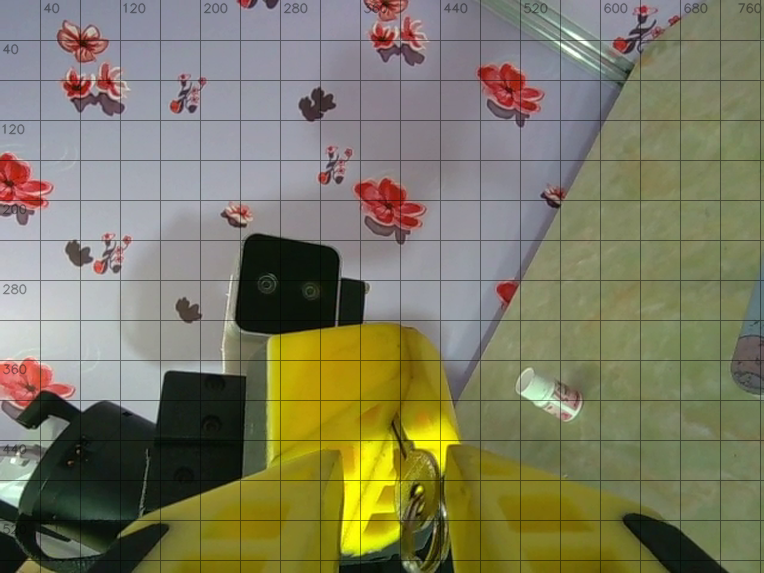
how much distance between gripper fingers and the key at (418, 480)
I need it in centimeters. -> 0.5
